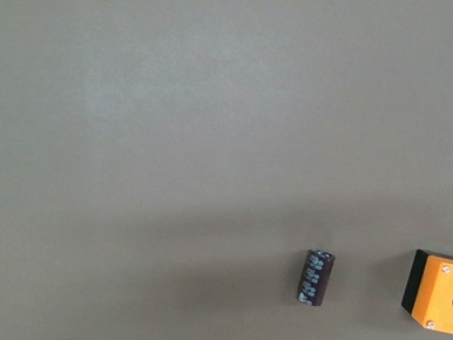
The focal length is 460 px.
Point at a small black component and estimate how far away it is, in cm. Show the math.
Position in the image: (316, 274)
Edges: (307, 304), (322, 251)
Size in the image = sqrt((322 - 307)**2 + (304 - 251)**2) = 55 px
Real size ~ 6.5 cm
Distance = focal length * real size / size in the image = 460 * 6.5 / 55 = 54.4 cm
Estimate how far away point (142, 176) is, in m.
0.528
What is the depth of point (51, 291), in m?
0.540
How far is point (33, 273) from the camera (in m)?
0.536
